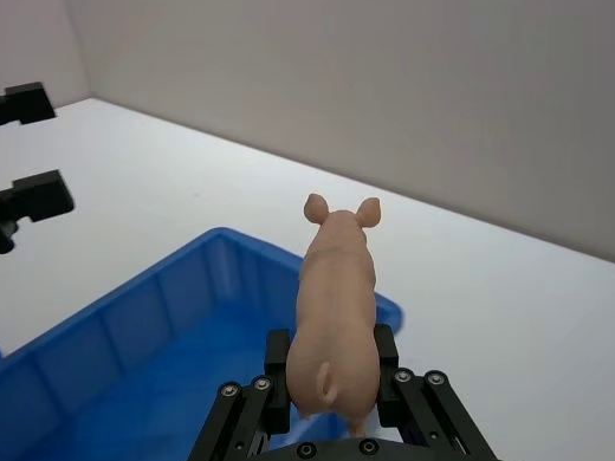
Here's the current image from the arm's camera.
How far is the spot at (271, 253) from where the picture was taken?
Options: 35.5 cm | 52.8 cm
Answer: 35.5 cm
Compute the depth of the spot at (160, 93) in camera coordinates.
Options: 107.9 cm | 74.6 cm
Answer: 74.6 cm
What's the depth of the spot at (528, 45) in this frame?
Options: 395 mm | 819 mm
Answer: 395 mm
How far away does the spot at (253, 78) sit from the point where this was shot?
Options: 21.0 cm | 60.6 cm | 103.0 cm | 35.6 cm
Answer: 60.6 cm
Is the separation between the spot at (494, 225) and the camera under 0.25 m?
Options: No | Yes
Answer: No
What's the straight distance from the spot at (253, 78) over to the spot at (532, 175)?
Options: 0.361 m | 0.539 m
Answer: 0.361 m
